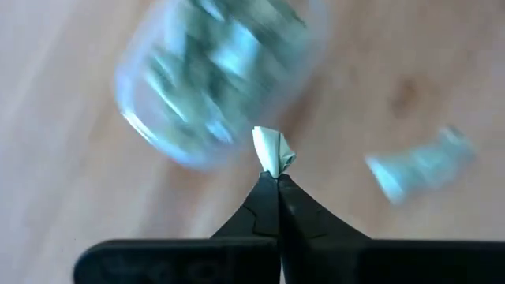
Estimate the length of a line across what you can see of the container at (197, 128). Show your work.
True span ≈ 16.0 cm
Opposite edges: (115, 84), (304, 84)
Span in pixels = 304 - 115 = 189 px
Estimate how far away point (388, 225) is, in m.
0.218
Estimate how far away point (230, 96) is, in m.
0.182
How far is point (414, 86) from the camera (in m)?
0.213
